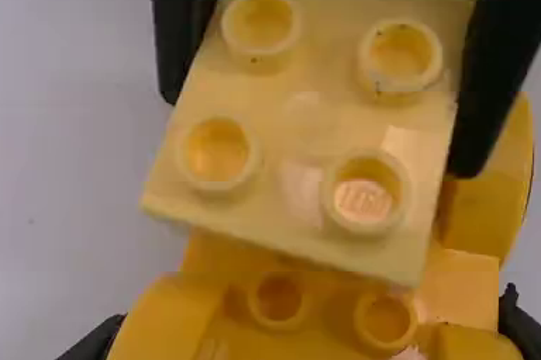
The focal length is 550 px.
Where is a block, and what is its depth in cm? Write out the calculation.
Location: (303, 149)
Edges: (188, 77), (449, 136)
Size in pixels = sqrt((449 - 188)**2 + (136 - 77)**2) = 268 px
Physical size ~ 3.3 cm
Depth = focal length * physical size / size in pixels = 550 * 3.3 / 268 = 6.8 cm
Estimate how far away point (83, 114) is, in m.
0.127
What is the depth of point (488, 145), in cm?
7.0
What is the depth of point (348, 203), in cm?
6.2
